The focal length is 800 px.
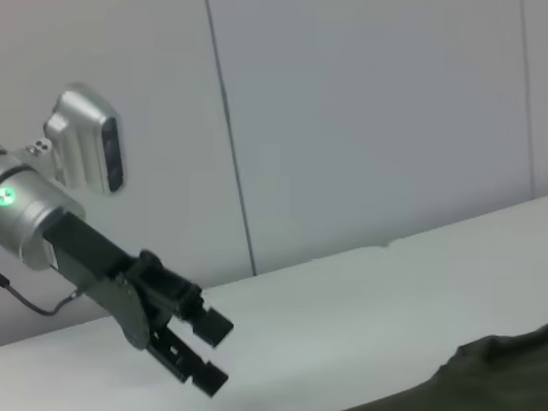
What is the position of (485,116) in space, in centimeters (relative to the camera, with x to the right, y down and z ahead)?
(26.2, -11.0, 101.9)

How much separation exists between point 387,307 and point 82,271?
355 mm

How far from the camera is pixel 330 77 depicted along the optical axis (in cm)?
93.3

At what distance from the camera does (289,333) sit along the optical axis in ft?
2.465

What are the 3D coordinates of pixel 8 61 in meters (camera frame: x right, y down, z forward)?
(-0.268, -0.145, 0.810)

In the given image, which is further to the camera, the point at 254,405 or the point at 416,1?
the point at 416,1

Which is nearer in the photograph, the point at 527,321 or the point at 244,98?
the point at 527,321

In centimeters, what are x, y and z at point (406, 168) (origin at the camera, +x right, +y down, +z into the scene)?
(16.2, -4.5, 99.6)

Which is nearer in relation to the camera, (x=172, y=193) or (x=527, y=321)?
(x=527, y=321)

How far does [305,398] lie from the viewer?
2.051ft

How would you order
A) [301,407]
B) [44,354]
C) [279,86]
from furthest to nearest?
[279,86] > [44,354] > [301,407]

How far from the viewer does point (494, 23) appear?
99.3cm

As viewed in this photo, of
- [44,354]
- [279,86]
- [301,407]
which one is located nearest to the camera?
[301,407]

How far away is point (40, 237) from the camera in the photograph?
1.718ft

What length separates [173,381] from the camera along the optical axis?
689mm

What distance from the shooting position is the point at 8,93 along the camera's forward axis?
0.816 meters

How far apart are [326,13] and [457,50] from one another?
17.8cm

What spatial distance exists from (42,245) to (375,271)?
444mm

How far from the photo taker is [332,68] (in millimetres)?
931

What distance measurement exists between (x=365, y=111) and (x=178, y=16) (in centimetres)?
24.8

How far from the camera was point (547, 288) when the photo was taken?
30.12 inches

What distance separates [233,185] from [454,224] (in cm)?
28.7

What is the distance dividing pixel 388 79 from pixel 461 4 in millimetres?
123
